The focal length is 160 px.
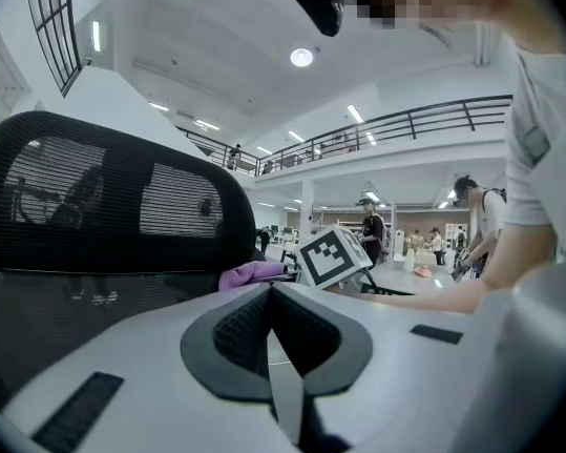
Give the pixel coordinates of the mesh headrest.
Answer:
[95,198]

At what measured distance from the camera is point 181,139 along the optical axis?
240.7 centimetres

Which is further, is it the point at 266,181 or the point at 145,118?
the point at 266,181

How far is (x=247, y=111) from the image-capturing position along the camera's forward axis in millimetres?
5307

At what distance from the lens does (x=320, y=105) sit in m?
4.334

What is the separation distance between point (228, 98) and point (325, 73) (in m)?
3.589

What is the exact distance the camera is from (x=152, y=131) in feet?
6.510

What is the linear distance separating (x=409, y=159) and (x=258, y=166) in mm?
4928

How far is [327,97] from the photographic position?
13.044 ft

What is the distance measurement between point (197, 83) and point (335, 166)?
5560mm

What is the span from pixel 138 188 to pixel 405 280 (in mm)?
1325

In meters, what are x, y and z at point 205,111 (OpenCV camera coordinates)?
(-3.240, -4.790, 5.175)

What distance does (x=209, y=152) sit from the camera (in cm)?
452.7

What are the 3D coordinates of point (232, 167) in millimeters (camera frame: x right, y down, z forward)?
(-1802, -2102, 5236)

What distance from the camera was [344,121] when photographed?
5.259 metres

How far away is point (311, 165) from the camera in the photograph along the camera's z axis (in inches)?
146.92

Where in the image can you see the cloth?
(252, 275)

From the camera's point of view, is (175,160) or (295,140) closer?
(175,160)

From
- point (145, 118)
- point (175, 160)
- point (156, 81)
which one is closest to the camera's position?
point (175, 160)
